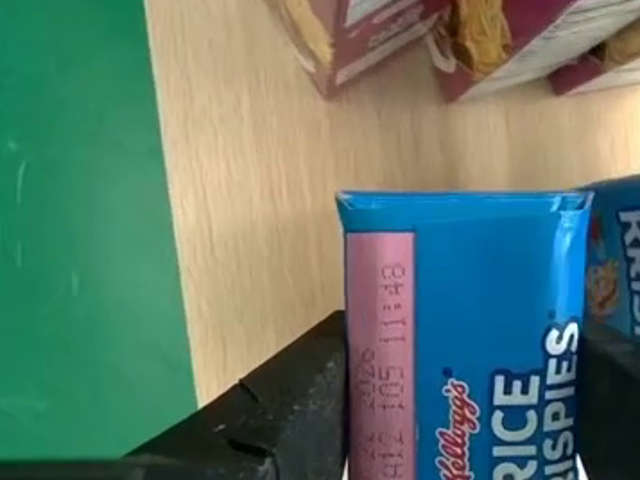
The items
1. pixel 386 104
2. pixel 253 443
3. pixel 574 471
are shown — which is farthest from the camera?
pixel 386 104

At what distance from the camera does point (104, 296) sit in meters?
0.355

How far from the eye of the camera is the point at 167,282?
355mm

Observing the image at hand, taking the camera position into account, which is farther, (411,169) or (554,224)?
(411,169)

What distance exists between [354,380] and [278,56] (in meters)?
0.150

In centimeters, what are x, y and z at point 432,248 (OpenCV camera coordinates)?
(1.6, 0.1, 8.2)

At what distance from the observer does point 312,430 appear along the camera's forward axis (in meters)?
0.074

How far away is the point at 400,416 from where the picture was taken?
85 millimetres

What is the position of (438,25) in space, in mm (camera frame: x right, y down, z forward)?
(38, -69, 185)

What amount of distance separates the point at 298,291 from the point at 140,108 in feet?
0.629

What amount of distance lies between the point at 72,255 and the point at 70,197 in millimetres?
32

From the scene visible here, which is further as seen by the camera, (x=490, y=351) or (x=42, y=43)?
(x=42, y=43)

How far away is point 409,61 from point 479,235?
144 mm

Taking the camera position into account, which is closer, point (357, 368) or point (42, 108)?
point (357, 368)

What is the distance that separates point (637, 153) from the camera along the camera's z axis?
0.700 feet

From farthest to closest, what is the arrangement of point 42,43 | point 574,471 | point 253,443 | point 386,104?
point 42,43 → point 386,104 → point 574,471 → point 253,443

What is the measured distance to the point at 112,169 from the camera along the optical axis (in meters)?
0.354

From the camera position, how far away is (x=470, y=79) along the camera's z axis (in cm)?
17.6

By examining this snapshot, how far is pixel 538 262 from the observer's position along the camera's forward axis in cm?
7.9

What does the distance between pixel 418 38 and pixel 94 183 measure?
22.5 cm

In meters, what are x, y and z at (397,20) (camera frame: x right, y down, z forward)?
(0.021, -0.058, 0.153)

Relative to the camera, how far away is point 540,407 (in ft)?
0.267
